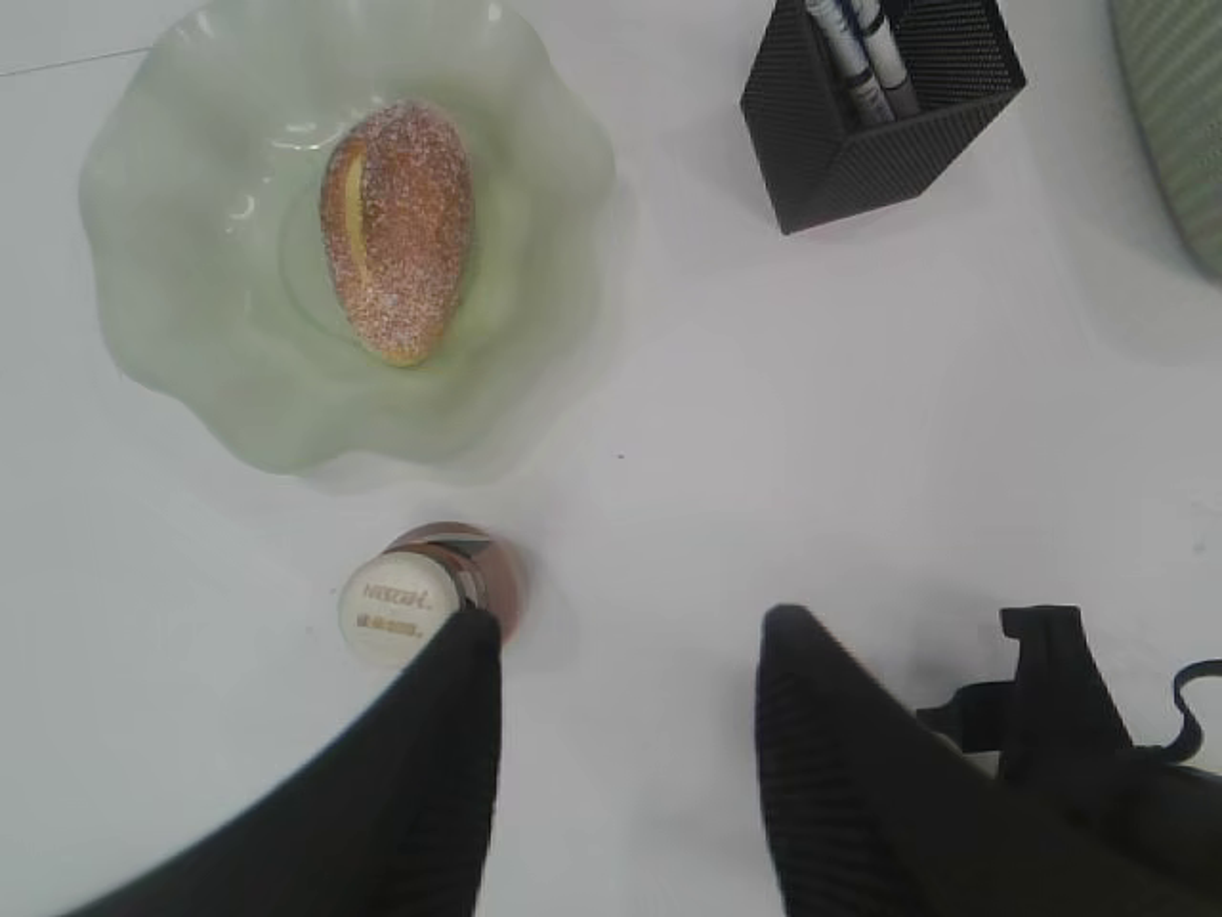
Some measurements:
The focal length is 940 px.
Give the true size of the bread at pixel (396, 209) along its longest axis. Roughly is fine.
11 centimeters.
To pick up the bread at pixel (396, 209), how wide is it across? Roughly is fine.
6 centimeters.
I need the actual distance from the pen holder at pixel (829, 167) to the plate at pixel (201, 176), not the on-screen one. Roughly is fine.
27 centimeters.
